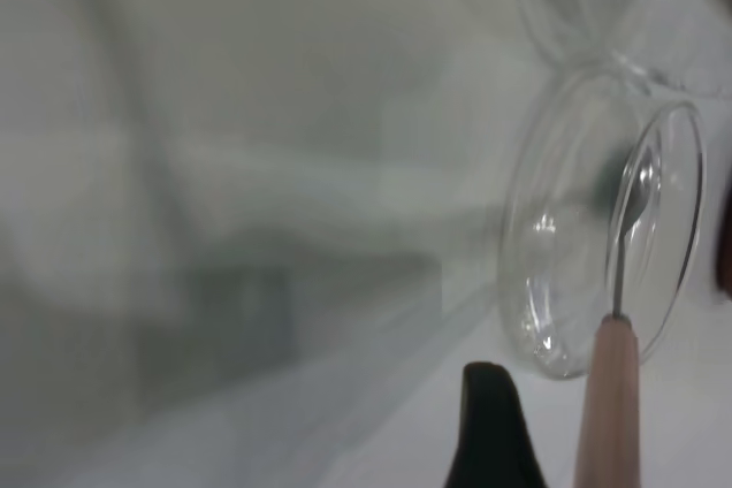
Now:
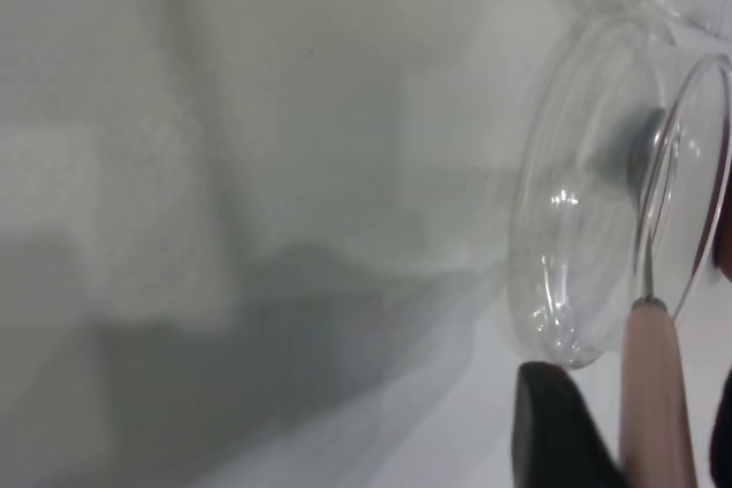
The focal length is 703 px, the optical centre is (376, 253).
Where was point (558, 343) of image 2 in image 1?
[548, 358]
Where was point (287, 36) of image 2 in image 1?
[301, 107]
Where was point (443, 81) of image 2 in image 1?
[432, 133]
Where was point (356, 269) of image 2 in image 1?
[359, 290]
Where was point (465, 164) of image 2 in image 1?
[454, 200]
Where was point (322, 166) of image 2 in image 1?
[330, 206]
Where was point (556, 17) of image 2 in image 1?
[534, 74]
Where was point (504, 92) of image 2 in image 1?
[488, 139]
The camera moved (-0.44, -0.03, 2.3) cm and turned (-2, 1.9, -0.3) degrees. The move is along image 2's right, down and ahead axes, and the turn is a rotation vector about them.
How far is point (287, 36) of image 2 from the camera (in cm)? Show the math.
Match in image 1: (301, 107)
Lens distortion: small
With the camera's turn undone = (301, 107) rotated by (2, -1.9, 0.3) degrees = (277, 80)
Disparity in y = 80 - 36 = 44 px
Pixels from centre = 80 - 253 = -173 px
Depth = (focal length * move down - pixels from centre * move ahead) / disparity = (703 * (-0.03) - (-173) * 2.3) / 44 = (-21.09 - (-397.9)) / 44 = 376.81 / 44 = 8.6 cm
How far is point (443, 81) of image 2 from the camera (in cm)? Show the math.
Match in image 1: (432, 133)
Lens distortion: small
With the camera's turn undone = (432, 133) rotated by (2, -1.9, 0.3) degrees = (410, 108)
Disparity in x = 410 - 443 = -33 px
Pixels from centre = 410 - 376 = 34 px
Depth = (focal length * move right - pixels from centre * move ahead) / disparity = (703 * (-0.44) - 34 * 2.3) / (-33) = (-309.32 - 78.2) / (-33) = -387.52 / (-33) = 11.7 cm
